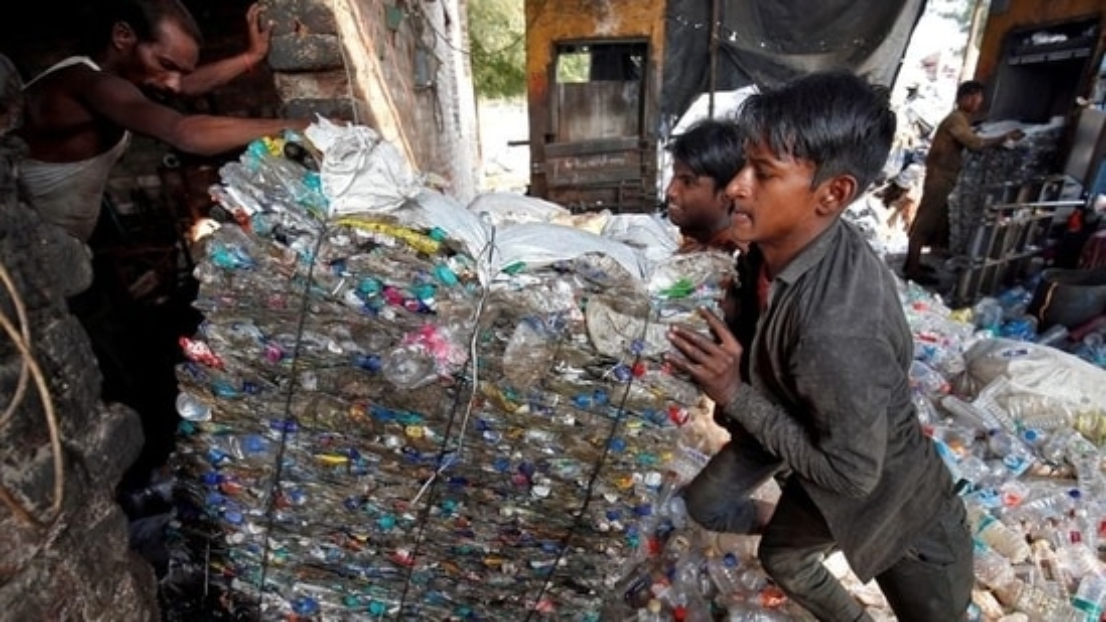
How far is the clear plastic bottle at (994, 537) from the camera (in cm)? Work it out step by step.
Endpoints: (966, 508), (1030, 552)
True size ≈ 36.0 cm
Size in the image = sqrt((1030 - 966)^2 + (552 - 508)^2) = 78 px
Focal length ≈ 580 px
Depth = focal length * true size / size in the image = 580 * 36.0 / 78 = 267.7 cm
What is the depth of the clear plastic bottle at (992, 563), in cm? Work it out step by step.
Endpoints: (988, 545), (988, 588)
True size ≈ 19.1 cm
Size in the image = 588 - 545 = 43 px
Depth = focal length * true size / size in the image = 580 * 19.1 / 43 = 257.6 cm
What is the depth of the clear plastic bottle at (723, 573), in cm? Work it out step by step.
Endpoints: (715, 544), (731, 601)
True size ≈ 25.7 cm
Size in the image = sqrt((731 - 715)^2 + (601 - 544)^2) = 59 px
Depth = focal length * true size / size in the image = 580 * 25.7 / 59 = 252.6 cm
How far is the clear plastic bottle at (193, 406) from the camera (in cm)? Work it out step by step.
Endpoints: (176, 408), (211, 408)
True size ≈ 10.1 cm
Size in the image = 211 - 176 = 35 px
Depth = focal length * true size / size in the image = 580 * 10.1 / 35 = 167.4 cm
